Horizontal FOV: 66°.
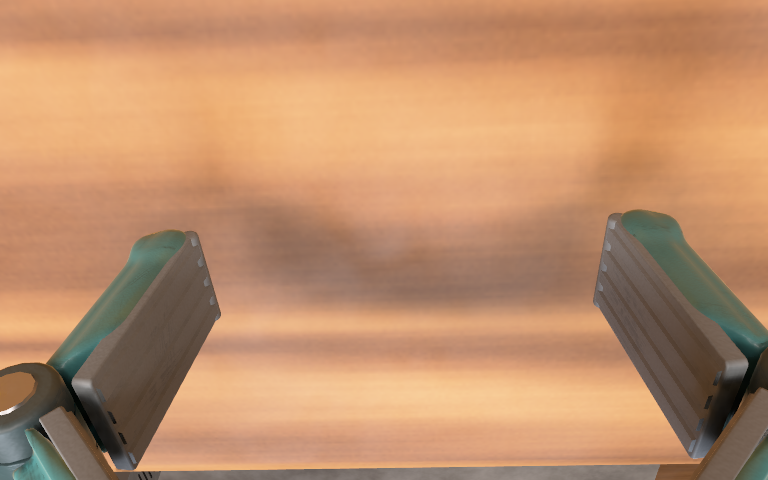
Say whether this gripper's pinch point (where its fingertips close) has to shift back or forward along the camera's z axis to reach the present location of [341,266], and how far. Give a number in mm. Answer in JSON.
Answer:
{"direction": "forward", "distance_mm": 28}

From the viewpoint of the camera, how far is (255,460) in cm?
21.7

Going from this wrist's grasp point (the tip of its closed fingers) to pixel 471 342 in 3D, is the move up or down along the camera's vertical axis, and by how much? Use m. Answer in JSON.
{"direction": "down", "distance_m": 0.027}

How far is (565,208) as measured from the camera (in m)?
0.153

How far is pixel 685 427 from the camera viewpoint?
0.103 meters

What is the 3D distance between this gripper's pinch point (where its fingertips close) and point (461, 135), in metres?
0.033

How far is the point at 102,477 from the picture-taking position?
0.263ft

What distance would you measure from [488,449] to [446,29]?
147mm

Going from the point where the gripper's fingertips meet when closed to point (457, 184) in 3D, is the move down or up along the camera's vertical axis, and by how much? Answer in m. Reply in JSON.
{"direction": "up", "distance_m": 0.019}

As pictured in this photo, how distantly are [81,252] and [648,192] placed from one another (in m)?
0.152

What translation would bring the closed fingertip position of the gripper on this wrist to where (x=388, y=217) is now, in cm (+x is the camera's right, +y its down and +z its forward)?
(-0.3, -1.1, 1.9)

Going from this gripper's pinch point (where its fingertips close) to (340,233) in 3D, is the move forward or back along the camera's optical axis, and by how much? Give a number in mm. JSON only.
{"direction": "forward", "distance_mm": 22}

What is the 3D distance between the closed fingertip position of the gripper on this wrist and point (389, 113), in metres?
0.034

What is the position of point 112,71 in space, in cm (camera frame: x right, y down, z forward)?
(-6.2, -3.8, 13.4)

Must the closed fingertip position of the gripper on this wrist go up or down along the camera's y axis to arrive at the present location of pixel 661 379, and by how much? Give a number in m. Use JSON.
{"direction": "down", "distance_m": 0.021}

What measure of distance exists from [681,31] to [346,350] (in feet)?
0.403

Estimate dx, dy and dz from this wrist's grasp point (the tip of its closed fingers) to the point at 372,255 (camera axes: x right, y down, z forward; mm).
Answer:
(-7, 0, 26)

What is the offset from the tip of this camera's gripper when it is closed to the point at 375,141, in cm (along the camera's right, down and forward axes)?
(-0.6, -2.8, 0.7)

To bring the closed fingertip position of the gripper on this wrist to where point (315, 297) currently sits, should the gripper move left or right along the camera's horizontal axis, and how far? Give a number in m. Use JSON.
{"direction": "left", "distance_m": 0.024}

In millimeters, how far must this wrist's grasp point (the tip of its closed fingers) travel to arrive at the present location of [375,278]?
32
